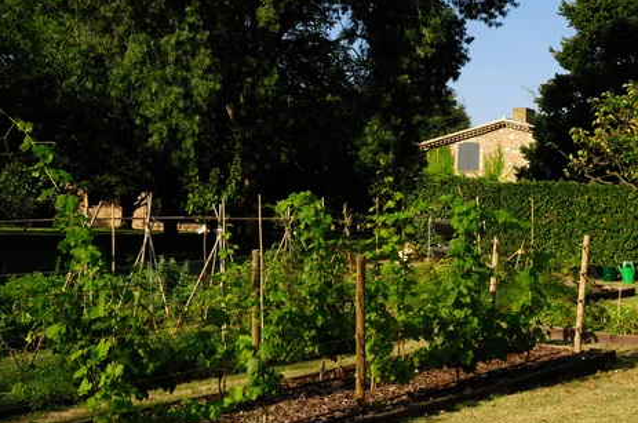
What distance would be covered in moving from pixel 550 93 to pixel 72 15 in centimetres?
1664

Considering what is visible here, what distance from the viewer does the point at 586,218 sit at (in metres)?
21.1

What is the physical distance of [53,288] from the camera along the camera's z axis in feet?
27.9

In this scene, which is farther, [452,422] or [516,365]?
[516,365]

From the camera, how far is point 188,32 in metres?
19.7

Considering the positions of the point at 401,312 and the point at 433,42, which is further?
the point at 433,42

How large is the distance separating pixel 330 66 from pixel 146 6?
5.44m

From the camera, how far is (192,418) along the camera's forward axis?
623 centimetres

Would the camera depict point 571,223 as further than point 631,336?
Yes

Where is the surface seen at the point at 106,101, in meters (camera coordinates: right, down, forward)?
(-6.01, -3.12, 24.11)

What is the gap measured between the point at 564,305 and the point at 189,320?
5431 millimetres

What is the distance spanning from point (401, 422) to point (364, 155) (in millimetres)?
14629

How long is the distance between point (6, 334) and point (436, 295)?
16.9ft

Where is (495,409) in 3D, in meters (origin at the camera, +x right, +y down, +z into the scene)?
(1.65, 1.86, 7.79)

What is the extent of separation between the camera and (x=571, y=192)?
21.5 metres

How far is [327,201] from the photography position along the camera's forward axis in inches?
1125

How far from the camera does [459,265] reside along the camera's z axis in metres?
8.42

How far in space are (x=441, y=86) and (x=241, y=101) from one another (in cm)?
584

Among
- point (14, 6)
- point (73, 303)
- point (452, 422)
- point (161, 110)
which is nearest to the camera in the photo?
point (73, 303)

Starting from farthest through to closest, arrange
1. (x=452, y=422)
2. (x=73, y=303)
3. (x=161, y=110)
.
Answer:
(x=161, y=110) > (x=452, y=422) > (x=73, y=303)

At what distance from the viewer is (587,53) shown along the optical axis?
97.3 feet

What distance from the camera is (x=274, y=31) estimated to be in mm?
19990

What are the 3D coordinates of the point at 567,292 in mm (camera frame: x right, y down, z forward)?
(3815, 1250, 12795)
